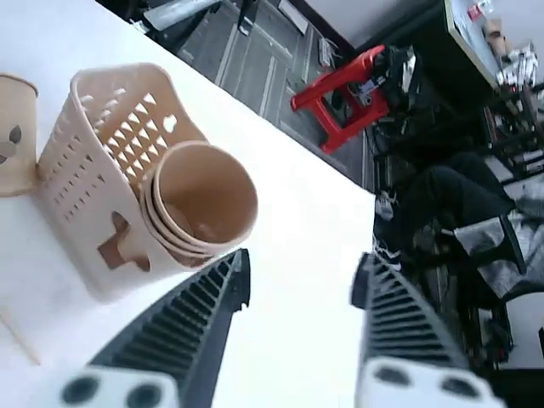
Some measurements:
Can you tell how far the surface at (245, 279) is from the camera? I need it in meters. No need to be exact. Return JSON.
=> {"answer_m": 0.12}
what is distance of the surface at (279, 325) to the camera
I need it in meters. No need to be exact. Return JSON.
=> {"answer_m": 0.47}
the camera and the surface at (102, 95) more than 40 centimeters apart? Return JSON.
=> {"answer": false}
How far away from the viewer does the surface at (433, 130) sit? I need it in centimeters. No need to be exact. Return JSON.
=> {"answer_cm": 219}
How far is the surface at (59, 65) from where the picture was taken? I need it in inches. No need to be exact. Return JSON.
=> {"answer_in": 16}
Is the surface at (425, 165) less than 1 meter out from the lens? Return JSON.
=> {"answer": false}
